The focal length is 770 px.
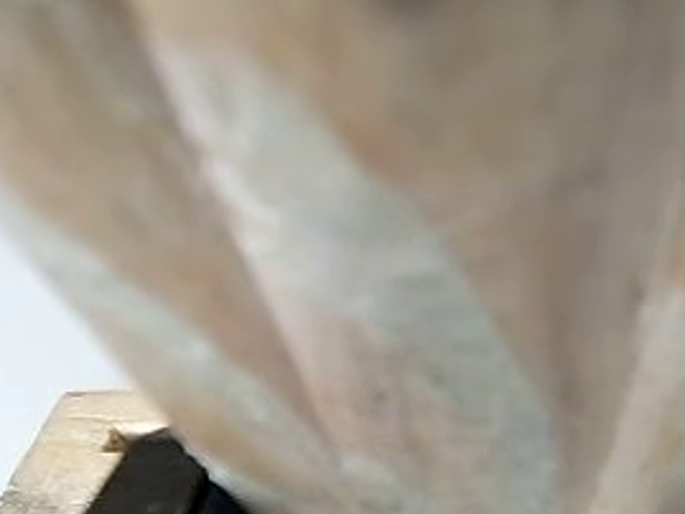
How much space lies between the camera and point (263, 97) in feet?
0.155

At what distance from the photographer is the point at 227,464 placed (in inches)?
2.54

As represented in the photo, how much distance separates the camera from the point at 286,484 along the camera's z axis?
2.53 inches

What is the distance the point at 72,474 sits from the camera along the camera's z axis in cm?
27.3

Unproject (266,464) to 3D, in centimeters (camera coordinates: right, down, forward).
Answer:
(-0.6, 1.7, 6.3)

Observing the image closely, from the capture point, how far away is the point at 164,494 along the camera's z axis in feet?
0.214

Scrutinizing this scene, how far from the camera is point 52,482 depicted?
272 millimetres

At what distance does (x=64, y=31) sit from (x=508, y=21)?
0.025m

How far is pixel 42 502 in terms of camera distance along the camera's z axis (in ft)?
0.875

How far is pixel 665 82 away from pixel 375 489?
0.123 feet

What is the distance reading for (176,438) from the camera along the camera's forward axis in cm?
7.2

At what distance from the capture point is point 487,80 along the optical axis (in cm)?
4.4

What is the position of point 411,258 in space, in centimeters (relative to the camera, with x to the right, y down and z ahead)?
(0.5, 0.0, 5.1)

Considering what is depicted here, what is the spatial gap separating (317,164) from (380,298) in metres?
0.010

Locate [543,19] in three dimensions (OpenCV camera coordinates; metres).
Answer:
(0.011, -0.013, 0.043)
